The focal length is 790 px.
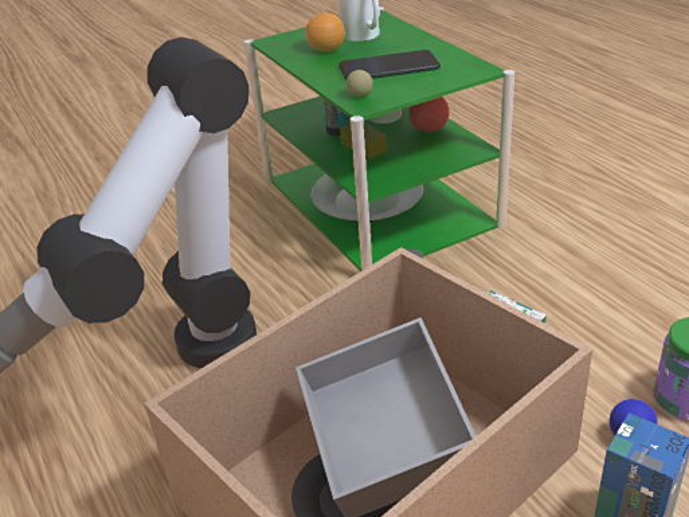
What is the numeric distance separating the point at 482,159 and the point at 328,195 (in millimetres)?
327

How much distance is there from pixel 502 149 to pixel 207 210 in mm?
527

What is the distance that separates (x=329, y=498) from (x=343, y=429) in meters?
0.08

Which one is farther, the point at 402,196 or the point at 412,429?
the point at 402,196

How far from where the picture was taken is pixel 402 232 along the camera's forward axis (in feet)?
4.58

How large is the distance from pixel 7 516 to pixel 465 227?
0.84 meters

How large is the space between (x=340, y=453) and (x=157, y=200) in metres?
0.37

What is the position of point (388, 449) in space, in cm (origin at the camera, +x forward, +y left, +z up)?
(91.8, -5.2, -22.2)

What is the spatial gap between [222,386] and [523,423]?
1.129ft

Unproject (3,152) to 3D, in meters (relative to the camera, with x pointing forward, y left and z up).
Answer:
(1.786, 0.763, 0.237)

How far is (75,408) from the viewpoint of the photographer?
1.11 m

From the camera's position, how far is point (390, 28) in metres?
1.43

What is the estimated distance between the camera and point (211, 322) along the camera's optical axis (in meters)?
1.11

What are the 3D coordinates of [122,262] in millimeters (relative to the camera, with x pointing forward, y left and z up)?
(878, 245, -5)

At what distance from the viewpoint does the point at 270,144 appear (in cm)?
172.5

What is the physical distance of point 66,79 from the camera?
6.941 feet

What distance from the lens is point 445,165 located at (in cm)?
129.4

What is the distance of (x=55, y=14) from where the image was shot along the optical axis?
2.59 m

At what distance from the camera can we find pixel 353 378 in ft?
3.28
